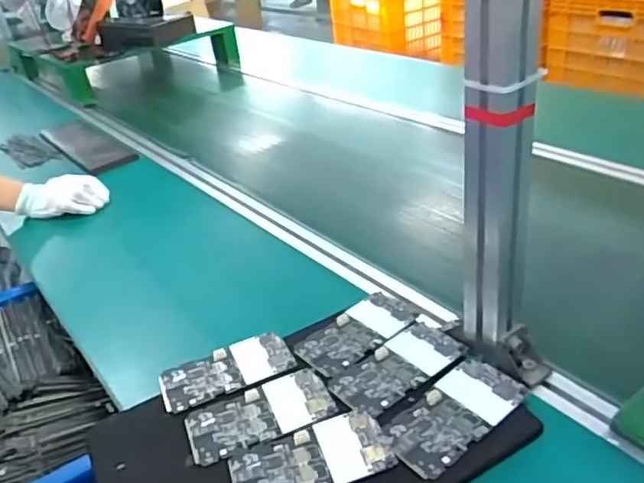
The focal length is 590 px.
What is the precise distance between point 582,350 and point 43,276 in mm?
936

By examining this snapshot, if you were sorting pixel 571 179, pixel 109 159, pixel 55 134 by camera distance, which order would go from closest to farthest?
pixel 571 179 < pixel 109 159 < pixel 55 134

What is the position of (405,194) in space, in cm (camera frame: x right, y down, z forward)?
(24.4, -13.7, 173.1)

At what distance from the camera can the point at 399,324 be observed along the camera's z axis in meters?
0.635

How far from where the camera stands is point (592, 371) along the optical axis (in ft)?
3.570

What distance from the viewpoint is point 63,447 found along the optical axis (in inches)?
27.03

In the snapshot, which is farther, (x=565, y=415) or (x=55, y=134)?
(x=55, y=134)

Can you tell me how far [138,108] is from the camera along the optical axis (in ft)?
7.636

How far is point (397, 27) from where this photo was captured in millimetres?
2496

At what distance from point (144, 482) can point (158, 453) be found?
1.17 inches

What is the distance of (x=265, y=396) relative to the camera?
566mm

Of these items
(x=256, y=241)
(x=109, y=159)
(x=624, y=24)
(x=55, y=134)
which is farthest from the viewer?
(x=624, y=24)

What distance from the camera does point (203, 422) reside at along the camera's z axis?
550 mm

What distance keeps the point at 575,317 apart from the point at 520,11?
0.829m

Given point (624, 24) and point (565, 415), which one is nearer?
point (565, 415)

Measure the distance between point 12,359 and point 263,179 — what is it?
1196 mm

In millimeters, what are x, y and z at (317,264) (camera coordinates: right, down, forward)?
(-7, 30, 800)

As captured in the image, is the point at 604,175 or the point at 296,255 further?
the point at 604,175

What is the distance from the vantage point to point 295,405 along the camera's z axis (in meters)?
0.551

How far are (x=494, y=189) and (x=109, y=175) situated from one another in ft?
2.801

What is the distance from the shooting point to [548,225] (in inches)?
42.39

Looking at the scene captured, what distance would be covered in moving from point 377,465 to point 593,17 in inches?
69.48

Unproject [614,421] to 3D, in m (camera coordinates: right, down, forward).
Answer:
(0.244, 0.150, 0.495)
